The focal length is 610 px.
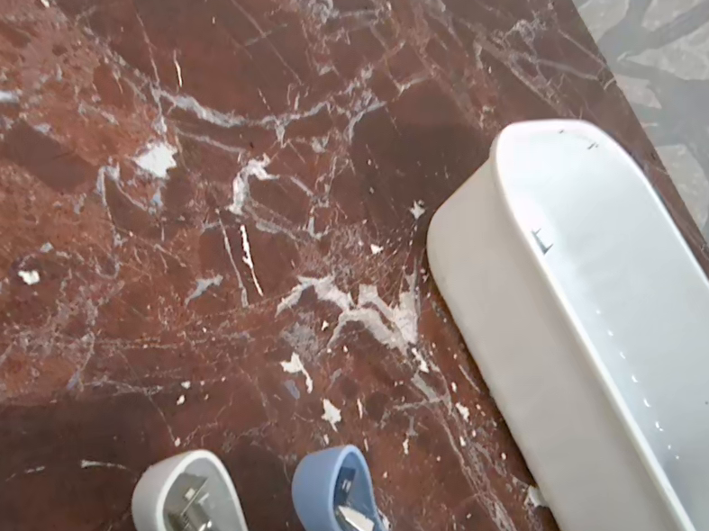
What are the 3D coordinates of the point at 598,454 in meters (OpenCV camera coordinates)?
(0.104, 0.078, 0.274)

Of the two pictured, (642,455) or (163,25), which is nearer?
(642,455)

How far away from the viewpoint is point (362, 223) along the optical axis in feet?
1.046

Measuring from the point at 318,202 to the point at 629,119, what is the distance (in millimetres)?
460

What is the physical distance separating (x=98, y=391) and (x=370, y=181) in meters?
0.192

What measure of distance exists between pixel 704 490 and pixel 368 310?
0.793 feet

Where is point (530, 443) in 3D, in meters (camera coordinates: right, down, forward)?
(0.083, 0.081, 0.302)

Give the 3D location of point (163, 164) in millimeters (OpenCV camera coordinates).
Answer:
(-82, -40, 253)

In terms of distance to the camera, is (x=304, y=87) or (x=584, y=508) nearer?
(x=584, y=508)

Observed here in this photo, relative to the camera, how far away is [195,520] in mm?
163

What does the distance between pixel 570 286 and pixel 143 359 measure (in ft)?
0.979

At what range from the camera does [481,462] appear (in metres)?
0.294

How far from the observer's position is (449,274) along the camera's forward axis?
1.041ft

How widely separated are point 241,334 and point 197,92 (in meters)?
0.116

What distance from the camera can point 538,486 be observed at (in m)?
0.313

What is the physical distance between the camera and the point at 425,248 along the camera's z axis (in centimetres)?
34.4

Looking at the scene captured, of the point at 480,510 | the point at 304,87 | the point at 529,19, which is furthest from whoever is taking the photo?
the point at 529,19

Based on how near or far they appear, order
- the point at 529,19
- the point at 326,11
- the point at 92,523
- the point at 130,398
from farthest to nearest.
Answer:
the point at 529,19
the point at 326,11
the point at 130,398
the point at 92,523

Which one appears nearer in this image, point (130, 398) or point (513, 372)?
point (130, 398)

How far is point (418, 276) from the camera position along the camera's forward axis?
1.080 feet

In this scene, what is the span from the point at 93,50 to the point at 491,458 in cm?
25.4

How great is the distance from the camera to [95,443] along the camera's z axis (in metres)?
0.184

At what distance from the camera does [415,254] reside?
336mm
